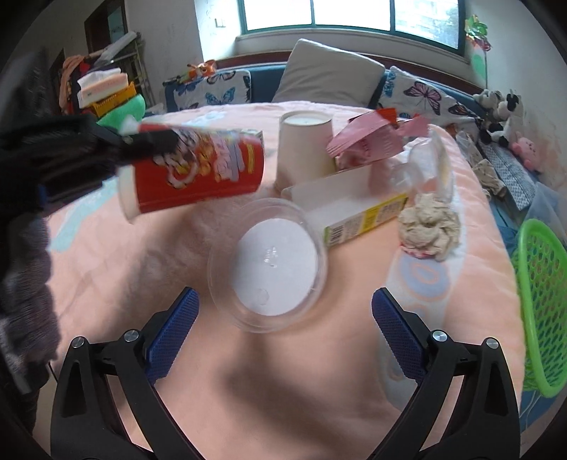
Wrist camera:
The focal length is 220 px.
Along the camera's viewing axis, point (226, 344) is 14 centimetres out.
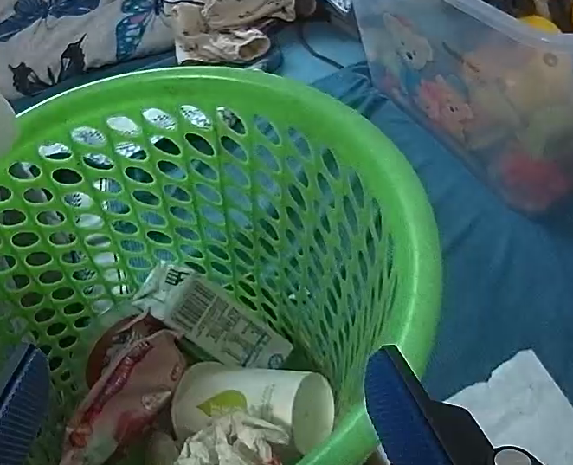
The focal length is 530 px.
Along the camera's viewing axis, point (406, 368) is 11 centimetres out.
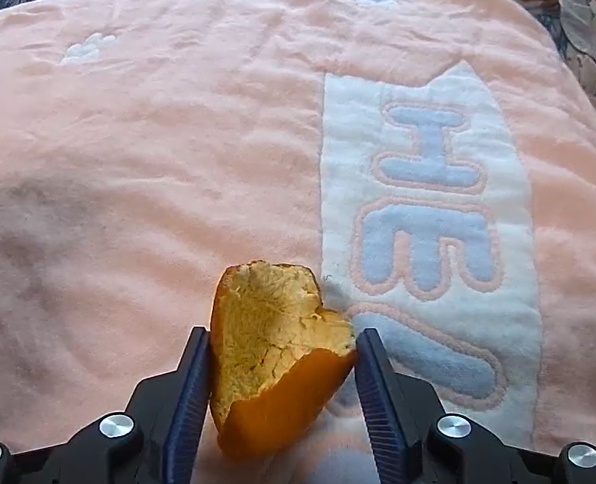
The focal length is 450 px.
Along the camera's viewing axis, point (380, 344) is 11 centimetres out.
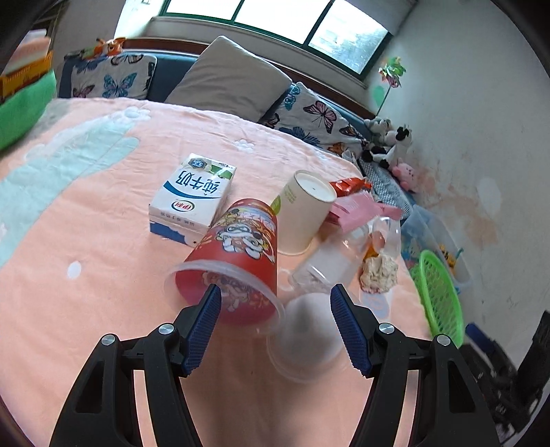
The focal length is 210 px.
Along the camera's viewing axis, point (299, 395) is 15 centimetres out.
